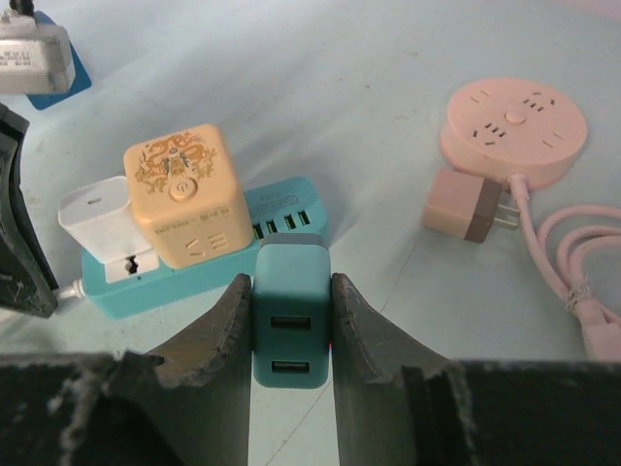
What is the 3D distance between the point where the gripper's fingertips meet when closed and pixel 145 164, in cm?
12.5

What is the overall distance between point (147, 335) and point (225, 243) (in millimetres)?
85

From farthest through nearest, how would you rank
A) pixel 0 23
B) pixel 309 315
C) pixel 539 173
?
pixel 539 173 → pixel 0 23 → pixel 309 315

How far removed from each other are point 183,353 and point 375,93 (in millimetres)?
357

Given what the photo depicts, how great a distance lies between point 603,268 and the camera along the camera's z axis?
0.909ft

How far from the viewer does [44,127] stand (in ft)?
1.257

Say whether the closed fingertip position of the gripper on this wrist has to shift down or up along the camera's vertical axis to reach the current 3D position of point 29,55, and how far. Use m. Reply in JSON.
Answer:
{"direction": "up", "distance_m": 0.094}

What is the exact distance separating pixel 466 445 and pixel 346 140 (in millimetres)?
340

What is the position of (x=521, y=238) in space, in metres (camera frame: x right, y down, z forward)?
(0.146, 0.004, 0.294)

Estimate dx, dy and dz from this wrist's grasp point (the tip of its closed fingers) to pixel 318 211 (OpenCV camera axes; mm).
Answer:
(12, -32, 123)

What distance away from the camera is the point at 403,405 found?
44 mm

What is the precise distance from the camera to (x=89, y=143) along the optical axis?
367 mm

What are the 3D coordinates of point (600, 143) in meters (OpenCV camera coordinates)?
(0.235, -0.073, 0.345)

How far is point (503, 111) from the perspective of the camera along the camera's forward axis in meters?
0.327

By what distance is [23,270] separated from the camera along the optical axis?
235mm

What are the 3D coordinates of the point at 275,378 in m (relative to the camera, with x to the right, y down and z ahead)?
(-0.012, 0.047, 0.136)

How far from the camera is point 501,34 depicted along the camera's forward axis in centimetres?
44.2

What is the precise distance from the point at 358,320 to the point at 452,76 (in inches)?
14.55

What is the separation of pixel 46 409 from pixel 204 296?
0.249 meters

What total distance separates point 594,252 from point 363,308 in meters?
0.247

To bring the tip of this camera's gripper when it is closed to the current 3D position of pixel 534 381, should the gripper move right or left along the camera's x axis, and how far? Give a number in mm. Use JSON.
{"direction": "right", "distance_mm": 24}

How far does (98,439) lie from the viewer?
37 millimetres

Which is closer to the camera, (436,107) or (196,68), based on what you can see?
(436,107)

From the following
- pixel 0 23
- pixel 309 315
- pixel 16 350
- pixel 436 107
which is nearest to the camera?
pixel 309 315

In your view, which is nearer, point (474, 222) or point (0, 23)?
point (0, 23)

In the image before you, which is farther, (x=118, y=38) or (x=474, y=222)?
(x=118, y=38)

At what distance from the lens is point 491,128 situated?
0.317m
